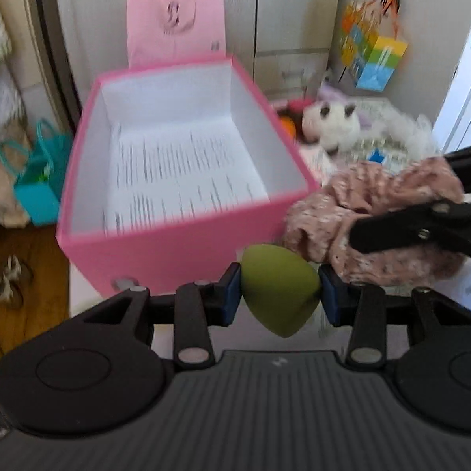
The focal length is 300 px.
Operator: Ignore everything else; how wide is the white plush toy seen at (332, 124) (centimetres)?
Robot: 8.3
